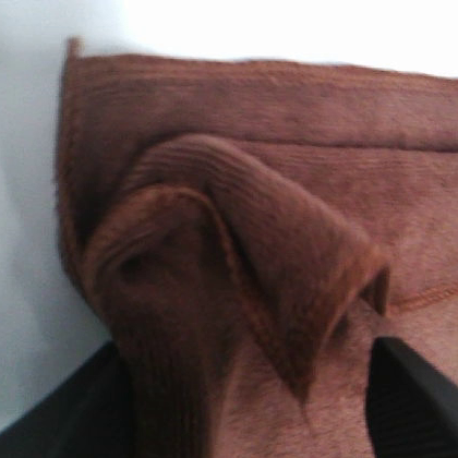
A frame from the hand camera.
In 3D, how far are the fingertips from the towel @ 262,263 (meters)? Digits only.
0.027
